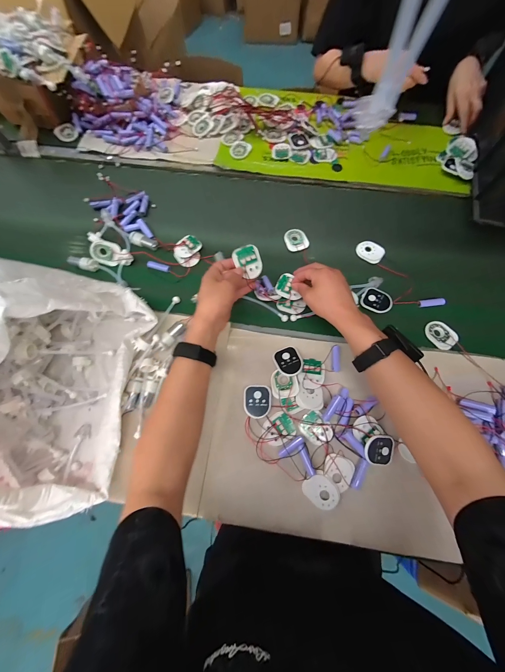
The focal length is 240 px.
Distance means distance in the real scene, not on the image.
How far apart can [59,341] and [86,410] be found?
14.5 centimetres

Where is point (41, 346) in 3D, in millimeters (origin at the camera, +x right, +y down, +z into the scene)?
(-385, 19, 444)

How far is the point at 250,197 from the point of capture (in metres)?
0.645

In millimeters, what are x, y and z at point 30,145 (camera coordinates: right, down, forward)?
(-637, -546, 698)

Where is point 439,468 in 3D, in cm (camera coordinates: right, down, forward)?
(23.0, 16.4, 30.0)

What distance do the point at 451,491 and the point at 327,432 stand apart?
0.179 m

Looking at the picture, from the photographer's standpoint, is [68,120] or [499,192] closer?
[499,192]

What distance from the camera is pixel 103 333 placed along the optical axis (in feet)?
1.613

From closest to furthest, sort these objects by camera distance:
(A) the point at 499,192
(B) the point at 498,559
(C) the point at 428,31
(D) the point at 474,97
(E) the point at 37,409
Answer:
1. (C) the point at 428,31
2. (B) the point at 498,559
3. (E) the point at 37,409
4. (A) the point at 499,192
5. (D) the point at 474,97

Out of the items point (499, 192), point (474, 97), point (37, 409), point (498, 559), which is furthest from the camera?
point (474, 97)

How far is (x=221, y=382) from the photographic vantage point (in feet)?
1.544

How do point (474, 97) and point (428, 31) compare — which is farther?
point (474, 97)

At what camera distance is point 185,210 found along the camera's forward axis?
0.622 m

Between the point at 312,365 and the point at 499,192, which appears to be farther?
the point at 499,192

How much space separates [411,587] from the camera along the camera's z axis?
52.8cm

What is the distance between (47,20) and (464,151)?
1156mm

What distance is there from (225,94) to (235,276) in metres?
0.649

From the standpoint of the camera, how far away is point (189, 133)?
680 mm

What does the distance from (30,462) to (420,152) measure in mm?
1146

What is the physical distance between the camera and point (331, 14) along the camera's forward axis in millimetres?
765

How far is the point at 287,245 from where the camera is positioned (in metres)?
0.566

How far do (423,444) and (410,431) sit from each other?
0.061 ft

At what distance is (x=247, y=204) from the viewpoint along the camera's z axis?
0.649 metres
